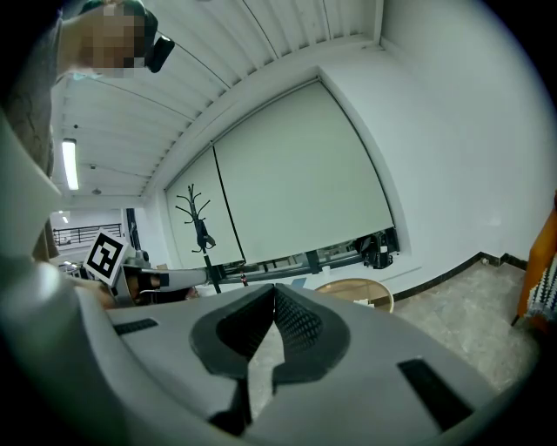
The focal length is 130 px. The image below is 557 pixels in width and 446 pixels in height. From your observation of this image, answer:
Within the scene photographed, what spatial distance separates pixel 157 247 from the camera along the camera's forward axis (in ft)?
7.964

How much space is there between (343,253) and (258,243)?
3.521 ft

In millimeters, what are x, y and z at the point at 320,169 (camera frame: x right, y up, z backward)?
(443, 523, -1237)

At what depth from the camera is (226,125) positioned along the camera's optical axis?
5.257 ft

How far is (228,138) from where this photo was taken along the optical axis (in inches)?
65.27

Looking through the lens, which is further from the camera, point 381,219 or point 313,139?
point 313,139

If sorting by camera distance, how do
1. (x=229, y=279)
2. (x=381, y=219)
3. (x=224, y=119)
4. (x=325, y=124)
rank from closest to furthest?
(x=381, y=219)
(x=325, y=124)
(x=224, y=119)
(x=229, y=279)

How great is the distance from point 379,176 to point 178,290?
4.975 feet

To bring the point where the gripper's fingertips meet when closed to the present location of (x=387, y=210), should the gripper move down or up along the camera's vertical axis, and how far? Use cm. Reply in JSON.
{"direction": "up", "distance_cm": 15.8}

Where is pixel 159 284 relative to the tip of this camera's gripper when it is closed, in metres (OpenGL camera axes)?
(-0.156, -0.035, -0.031)

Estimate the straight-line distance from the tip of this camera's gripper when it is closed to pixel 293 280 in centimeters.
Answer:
144.4

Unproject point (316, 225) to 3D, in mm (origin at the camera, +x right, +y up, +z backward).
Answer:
(401, -37, -1296)

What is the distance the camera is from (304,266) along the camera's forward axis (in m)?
1.628

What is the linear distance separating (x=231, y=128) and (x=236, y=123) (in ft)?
0.351

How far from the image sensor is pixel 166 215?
2394mm

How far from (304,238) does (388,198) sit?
915 mm

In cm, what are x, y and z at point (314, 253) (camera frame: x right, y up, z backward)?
(43.0, -36.7, -143.7)

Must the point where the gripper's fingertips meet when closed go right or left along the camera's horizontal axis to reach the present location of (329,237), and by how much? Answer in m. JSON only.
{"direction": "right", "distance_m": 0.532}

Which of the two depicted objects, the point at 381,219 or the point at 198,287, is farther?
the point at 198,287

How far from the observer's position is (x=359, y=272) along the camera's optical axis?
3.512 ft

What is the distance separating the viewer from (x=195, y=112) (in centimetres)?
144.3

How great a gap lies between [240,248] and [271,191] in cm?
85.2

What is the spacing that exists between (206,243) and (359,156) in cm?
177.8

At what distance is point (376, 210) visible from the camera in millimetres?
1066

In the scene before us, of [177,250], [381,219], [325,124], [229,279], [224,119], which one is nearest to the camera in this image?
[381,219]

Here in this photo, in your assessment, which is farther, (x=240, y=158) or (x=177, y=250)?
(x=177, y=250)

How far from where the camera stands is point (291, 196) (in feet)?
4.510
